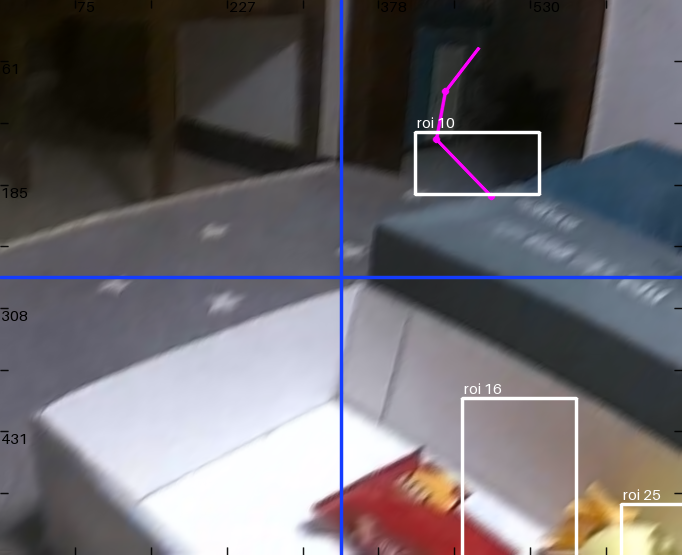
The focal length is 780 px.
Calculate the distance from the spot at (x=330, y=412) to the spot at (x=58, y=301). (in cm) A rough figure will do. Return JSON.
{"answer_cm": 21}

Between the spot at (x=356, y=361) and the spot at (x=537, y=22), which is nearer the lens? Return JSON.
{"answer": "spot at (x=356, y=361)"}

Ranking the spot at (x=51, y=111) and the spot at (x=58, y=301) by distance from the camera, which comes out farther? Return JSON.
{"answer": "spot at (x=51, y=111)"}

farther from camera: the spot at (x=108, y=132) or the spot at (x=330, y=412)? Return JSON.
{"answer": "spot at (x=108, y=132)"}

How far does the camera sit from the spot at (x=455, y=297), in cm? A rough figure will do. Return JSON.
{"answer_cm": 44}

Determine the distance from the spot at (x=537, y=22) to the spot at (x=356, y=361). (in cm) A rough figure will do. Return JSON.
{"answer_cm": 386}

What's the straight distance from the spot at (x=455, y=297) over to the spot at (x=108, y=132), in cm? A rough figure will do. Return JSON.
{"answer_cm": 324}

